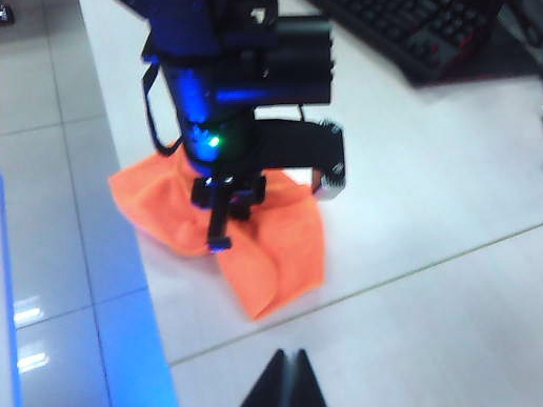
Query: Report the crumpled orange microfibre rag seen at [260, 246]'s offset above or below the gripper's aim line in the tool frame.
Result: Down by 20.3 centimeters.
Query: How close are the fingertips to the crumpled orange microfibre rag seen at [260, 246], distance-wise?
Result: 34.2 centimeters.
